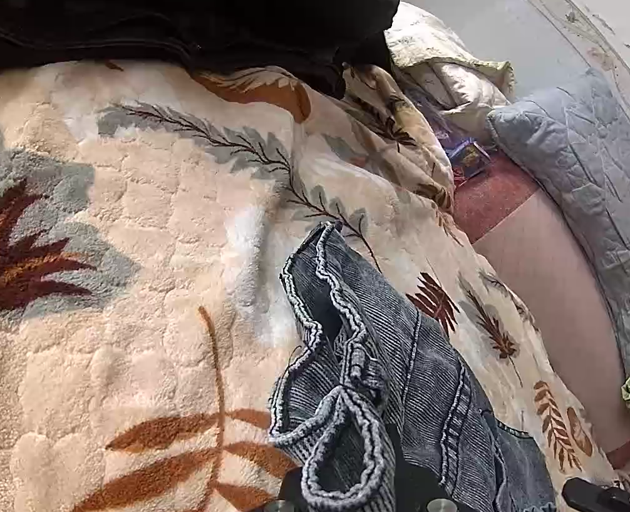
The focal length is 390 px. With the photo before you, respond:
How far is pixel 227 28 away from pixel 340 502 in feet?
1.181

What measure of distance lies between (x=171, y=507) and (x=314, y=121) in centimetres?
34.1

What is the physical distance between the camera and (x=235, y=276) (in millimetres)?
174

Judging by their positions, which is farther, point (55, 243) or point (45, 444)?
point (55, 243)

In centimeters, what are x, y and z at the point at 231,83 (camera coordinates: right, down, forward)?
(-7.5, -15.5, 31.1)

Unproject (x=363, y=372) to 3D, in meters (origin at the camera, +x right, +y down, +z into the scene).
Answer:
(0.017, 0.041, 0.131)

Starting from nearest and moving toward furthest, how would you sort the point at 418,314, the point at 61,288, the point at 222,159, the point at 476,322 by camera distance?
the point at 61,288 → the point at 418,314 → the point at 222,159 → the point at 476,322

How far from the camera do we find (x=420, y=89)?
2.159 ft

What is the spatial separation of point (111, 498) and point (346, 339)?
0.334 ft

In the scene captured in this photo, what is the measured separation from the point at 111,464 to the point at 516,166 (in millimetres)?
751

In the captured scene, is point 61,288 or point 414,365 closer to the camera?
point 61,288

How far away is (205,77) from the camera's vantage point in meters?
0.297

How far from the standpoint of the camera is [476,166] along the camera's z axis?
659 mm

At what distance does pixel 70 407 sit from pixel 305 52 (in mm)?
429

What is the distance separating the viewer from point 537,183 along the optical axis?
0.638 meters

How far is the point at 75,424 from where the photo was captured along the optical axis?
0.094m

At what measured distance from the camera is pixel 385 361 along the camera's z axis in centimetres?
16.0

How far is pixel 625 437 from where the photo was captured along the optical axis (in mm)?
600

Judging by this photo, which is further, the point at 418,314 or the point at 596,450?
the point at 596,450

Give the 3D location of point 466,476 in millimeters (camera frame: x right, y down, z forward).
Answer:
(69, 99, 144)

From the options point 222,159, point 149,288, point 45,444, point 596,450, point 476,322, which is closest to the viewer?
point 45,444

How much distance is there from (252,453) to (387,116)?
0.553m

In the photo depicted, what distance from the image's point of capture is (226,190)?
0.704 ft
